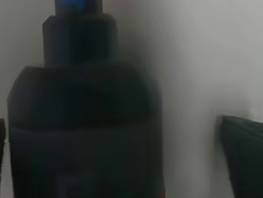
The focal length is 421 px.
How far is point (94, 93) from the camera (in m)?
0.08
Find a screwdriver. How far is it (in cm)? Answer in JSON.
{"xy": [88, 188], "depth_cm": 8.0}
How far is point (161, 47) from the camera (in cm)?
10.1
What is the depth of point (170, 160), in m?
0.10
